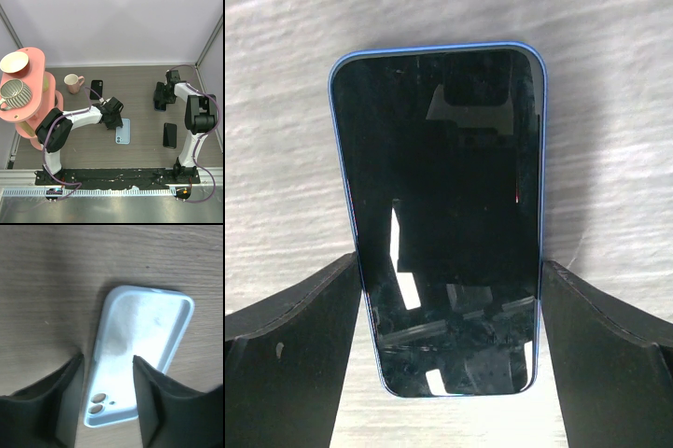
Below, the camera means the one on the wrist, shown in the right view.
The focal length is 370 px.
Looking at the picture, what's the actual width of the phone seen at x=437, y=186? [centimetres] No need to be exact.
7 centimetres

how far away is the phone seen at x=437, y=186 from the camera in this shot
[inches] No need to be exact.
5 inches

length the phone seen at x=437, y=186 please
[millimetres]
139 millimetres

